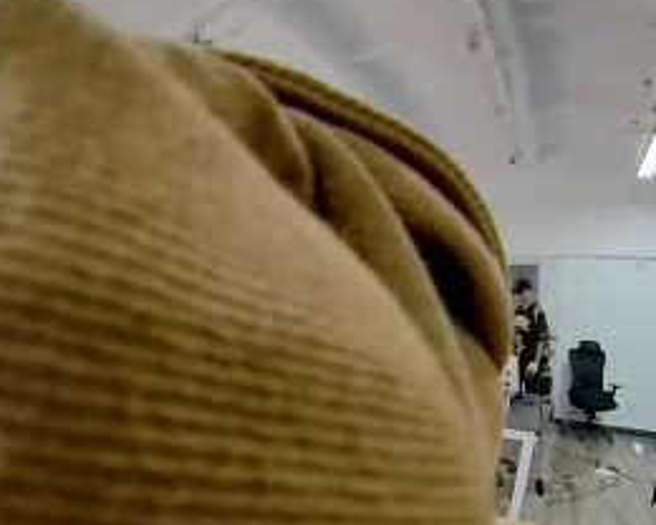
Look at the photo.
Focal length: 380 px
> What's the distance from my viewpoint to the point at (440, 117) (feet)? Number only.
15.8
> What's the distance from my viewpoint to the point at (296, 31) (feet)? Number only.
10.2
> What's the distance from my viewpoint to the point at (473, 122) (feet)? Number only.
16.1
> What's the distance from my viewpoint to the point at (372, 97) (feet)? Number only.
14.1
